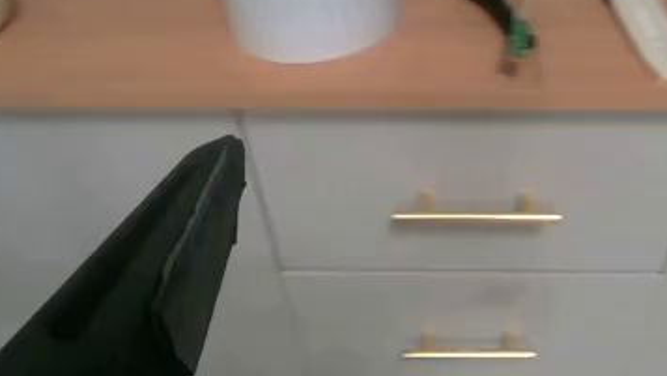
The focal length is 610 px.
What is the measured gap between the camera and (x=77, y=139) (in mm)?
521

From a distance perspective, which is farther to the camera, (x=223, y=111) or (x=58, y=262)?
(x=58, y=262)

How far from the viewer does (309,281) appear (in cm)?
62.8

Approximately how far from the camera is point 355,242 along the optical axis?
57.3 centimetres

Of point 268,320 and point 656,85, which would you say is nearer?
point 656,85

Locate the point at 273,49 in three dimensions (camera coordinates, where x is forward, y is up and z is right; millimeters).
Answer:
(462, 103, -42)

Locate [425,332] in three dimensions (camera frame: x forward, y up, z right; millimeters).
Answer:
(673, -159, 103)

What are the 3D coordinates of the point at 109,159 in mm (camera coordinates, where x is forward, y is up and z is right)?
(533, 24, -179)

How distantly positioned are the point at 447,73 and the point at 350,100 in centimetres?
7.5

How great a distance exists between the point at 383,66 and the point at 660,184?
0.249 meters

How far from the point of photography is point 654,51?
1.390 feet

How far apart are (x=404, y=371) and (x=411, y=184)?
1.061 feet

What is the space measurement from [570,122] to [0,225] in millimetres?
525

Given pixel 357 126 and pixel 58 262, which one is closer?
pixel 357 126

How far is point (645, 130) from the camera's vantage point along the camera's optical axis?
0.433 metres

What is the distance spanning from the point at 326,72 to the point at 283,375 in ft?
1.508

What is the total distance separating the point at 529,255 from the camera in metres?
0.559

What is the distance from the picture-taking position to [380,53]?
1.533ft

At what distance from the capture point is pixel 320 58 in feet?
1.513

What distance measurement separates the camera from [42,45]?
52.3 cm

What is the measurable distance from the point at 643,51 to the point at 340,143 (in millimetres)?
243
